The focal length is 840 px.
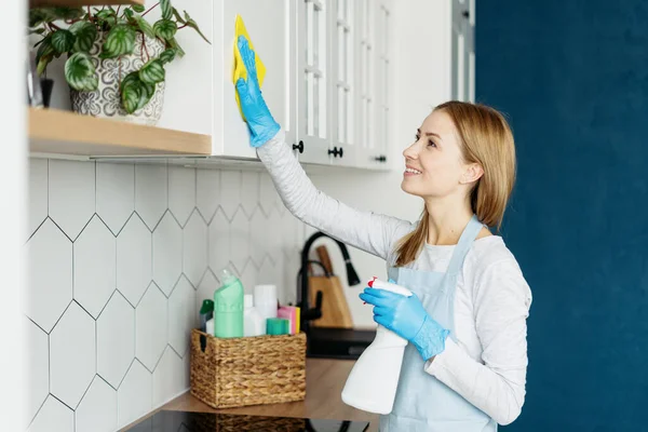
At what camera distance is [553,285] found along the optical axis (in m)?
3.84

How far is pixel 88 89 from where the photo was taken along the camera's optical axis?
1.28 m

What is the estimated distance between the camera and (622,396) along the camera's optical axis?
3.74m

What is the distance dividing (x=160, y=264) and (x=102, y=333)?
0.32 m

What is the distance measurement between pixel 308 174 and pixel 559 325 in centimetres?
154

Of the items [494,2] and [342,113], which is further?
[494,2]

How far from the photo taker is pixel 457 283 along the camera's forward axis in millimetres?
1798

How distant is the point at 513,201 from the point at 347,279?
42.4 inches

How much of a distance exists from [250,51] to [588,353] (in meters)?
2.68

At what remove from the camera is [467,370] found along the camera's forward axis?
169 cm

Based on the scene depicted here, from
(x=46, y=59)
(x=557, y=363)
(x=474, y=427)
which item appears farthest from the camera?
(x=557, y=363)

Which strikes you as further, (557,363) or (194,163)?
(557,363)

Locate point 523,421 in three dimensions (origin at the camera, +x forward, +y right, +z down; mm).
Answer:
(3852, 912, 941)

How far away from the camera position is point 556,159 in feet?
12.6

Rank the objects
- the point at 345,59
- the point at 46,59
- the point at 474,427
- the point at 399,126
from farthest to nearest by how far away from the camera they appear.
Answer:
the point at 399,126 > the point at 345,59 > the point at 474,427 > the point at 46,59

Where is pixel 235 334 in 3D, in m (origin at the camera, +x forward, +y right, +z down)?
(2.14, -0.22, 0.30)

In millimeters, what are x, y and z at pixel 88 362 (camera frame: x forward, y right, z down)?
(1824, -511, 317)

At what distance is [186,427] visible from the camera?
1.97m

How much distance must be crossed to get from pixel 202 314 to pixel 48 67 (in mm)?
976

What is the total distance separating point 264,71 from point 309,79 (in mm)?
397

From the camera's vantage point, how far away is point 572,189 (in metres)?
3.83

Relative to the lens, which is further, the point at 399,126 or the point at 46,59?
the point at 399,126

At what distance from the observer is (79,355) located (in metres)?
1.79
